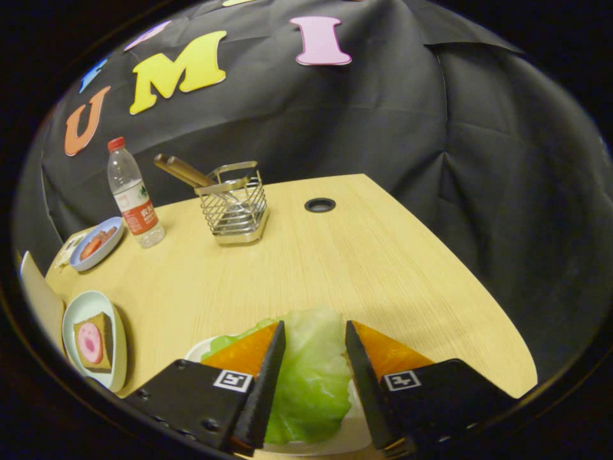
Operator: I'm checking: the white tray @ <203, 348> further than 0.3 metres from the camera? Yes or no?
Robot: No
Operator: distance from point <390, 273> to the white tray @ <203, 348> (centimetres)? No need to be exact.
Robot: Approximately 21 centimetres
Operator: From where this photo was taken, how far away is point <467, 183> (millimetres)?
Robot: Approximately 502 millimetres
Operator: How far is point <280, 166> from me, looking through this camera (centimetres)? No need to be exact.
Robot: Approximately 62 centimetres
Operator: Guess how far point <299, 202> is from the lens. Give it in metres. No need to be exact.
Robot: Approximately 0.41 metres
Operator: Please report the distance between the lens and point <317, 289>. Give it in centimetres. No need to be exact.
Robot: Approximately 20 centimetres
